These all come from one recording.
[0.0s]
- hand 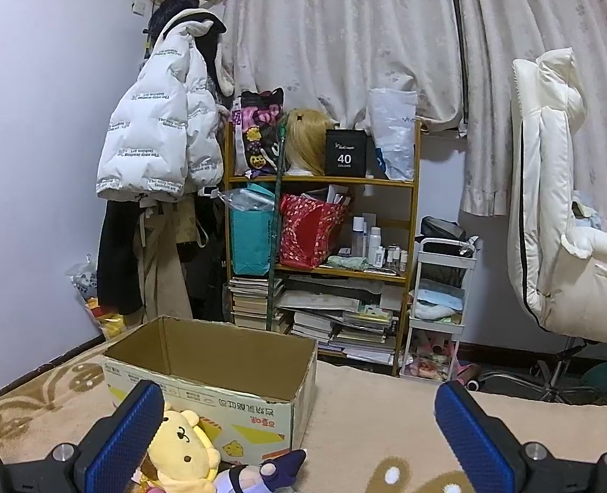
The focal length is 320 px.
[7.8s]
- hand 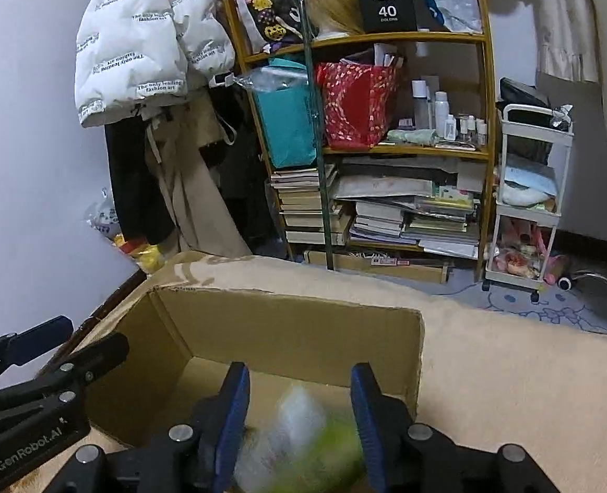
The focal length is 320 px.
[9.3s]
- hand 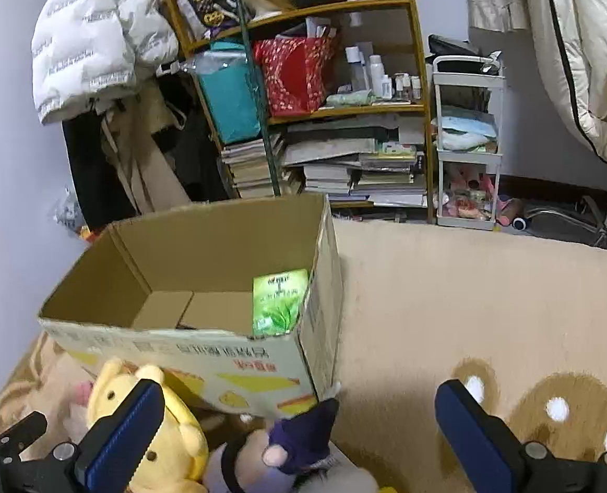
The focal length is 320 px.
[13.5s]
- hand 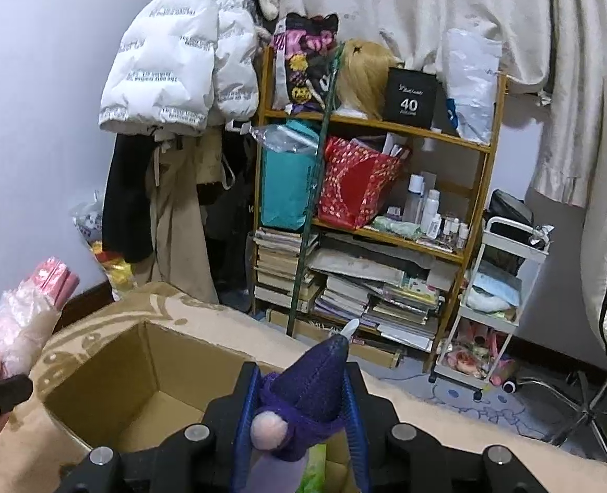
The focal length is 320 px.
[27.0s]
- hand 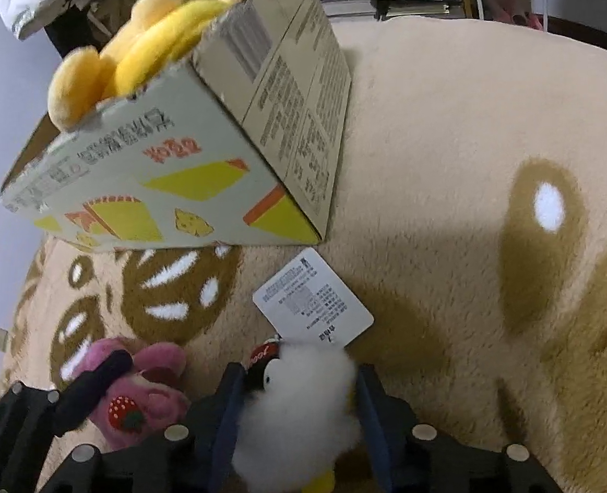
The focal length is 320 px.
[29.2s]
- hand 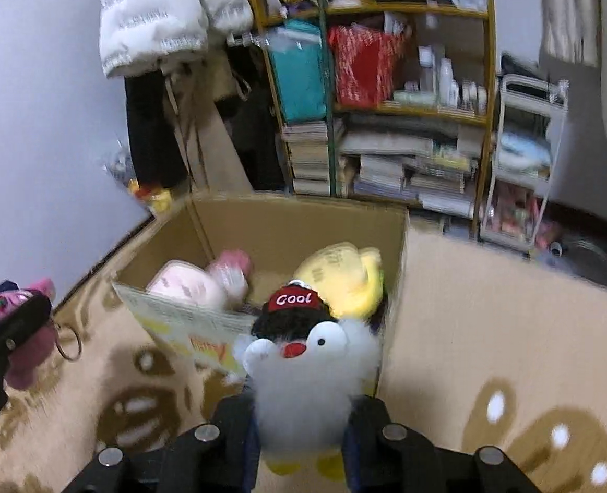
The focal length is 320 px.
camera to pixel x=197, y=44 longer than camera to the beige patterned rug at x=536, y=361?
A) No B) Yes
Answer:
B
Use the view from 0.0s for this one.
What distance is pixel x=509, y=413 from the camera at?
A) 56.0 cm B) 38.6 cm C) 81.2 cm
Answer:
B
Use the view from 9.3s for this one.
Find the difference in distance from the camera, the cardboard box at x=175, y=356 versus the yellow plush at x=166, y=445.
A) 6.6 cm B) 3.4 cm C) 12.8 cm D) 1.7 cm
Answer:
B
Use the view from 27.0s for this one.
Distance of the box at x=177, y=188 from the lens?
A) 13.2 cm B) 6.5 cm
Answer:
A
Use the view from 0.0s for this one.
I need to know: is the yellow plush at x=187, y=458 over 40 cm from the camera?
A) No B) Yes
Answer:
A
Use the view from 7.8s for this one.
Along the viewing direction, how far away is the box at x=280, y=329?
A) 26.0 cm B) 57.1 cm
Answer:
A
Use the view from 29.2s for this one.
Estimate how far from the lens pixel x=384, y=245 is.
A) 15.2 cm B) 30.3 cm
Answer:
B
